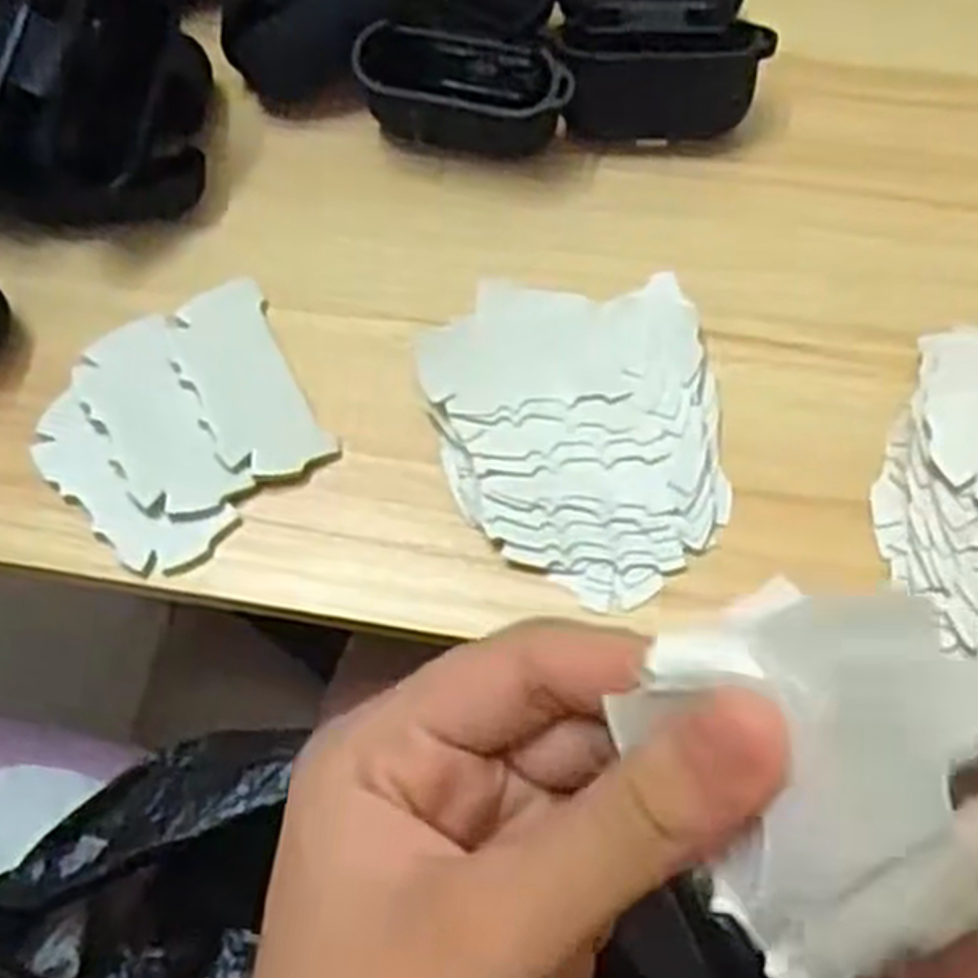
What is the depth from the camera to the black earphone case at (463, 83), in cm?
38.3
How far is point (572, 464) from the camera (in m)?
0.34
